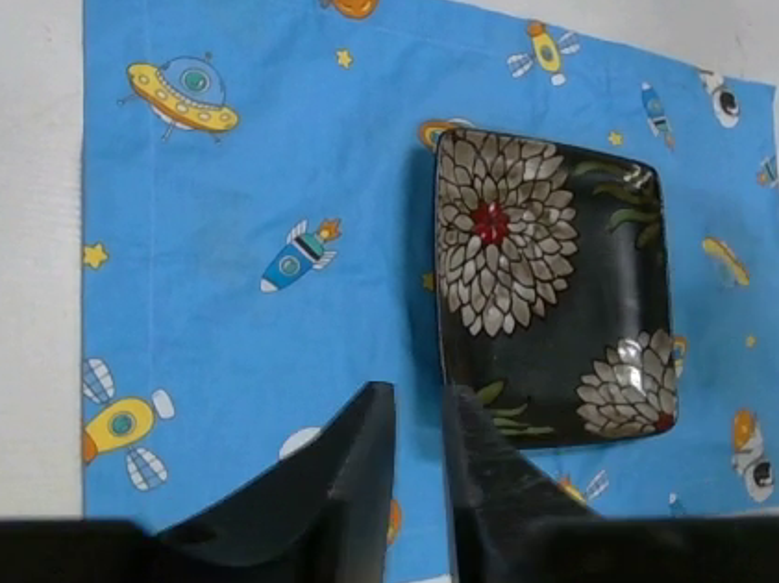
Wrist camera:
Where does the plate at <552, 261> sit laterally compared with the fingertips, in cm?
right 7.9
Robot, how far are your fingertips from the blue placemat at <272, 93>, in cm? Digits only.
29.9
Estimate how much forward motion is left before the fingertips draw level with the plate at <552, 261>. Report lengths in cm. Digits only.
24.9
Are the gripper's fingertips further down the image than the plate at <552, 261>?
yes
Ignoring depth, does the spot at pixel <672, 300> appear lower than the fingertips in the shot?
no
